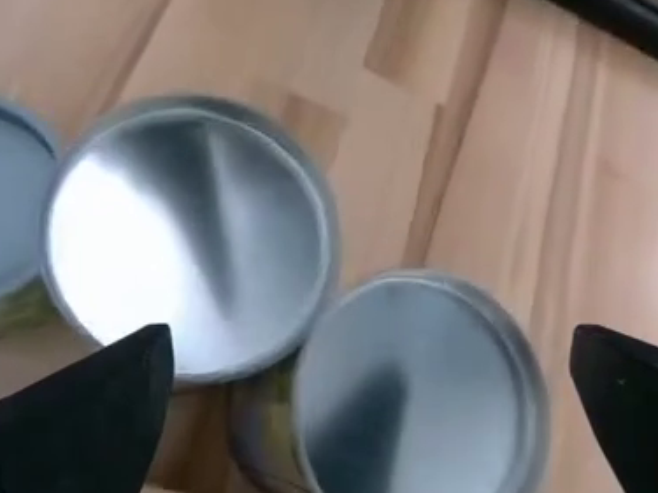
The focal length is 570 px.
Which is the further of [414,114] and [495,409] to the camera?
[414,114]

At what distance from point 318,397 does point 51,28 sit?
198 millimetres

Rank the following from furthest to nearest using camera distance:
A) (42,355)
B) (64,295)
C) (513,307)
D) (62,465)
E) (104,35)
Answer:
(513,307) > (104,35) > (42,355) > (64,295) > (62,465)

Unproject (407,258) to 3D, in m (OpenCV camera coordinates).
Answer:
(0.035, 0.005, 0.257)

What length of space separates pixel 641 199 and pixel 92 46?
0.288m

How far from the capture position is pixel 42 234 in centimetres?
12.1

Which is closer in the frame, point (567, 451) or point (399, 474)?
point (399, 474)

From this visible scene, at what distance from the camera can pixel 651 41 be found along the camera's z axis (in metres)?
0.343

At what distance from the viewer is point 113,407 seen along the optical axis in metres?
0.082

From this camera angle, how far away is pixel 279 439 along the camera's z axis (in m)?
0.140

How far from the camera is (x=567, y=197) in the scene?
296 millimetres

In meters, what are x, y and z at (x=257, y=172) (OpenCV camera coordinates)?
(-0.018, -0.018, 0.141)

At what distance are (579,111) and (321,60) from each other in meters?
0.151

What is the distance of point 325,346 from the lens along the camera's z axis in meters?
0.132

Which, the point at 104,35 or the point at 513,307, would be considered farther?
the point at 513,307

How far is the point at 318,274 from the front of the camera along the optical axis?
0.137 meters

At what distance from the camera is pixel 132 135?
13.3cm

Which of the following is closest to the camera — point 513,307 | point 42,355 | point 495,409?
point 495,409

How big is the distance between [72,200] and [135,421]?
0.192ft

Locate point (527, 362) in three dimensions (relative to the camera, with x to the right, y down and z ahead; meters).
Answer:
(0.051, 0.030, 0.147)

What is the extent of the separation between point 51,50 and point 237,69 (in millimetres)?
77

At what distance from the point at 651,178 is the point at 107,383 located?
1.070 ft

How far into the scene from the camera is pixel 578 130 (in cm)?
31.2
